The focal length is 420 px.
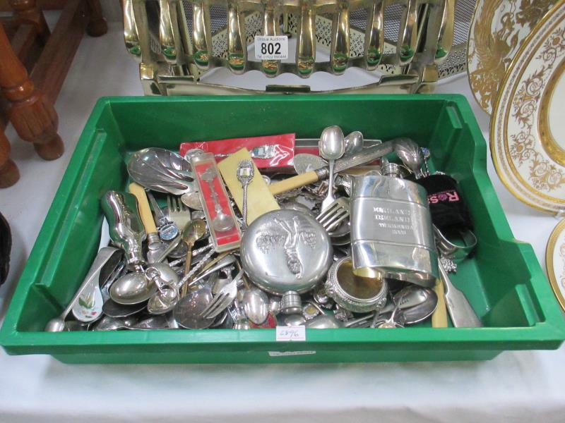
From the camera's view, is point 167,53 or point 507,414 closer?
point 507,414

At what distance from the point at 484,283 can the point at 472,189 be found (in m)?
0.12

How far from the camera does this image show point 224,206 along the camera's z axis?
59cm

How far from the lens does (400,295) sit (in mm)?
517

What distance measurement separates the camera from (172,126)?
2.18 feet

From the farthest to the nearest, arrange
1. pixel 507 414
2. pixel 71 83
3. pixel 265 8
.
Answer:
pixel 71 83 → pixel 265 8 → pixel 507 414

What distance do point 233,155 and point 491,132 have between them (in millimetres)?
358

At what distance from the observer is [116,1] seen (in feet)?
3.19

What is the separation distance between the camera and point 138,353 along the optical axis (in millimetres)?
447

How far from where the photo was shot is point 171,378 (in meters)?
0.48

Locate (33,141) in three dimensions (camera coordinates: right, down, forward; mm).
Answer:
(-402, -114, 685)

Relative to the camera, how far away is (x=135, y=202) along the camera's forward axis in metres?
0.60

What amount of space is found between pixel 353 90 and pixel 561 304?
1.37 ft

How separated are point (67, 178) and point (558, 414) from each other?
0.66 meters

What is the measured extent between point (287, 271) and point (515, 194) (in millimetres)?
335

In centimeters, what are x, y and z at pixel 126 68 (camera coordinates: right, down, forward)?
(-33, -31, 91)

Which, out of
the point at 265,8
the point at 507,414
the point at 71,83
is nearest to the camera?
the point at 507,414

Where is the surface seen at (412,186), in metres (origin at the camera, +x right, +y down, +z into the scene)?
(0.17, -0.03, 0.55)

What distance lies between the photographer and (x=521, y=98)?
547mm

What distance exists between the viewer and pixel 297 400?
0.47 m

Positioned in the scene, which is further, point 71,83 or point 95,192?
point 71,83

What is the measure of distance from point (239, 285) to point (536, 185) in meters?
0.43

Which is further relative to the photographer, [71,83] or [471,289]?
[71,83]
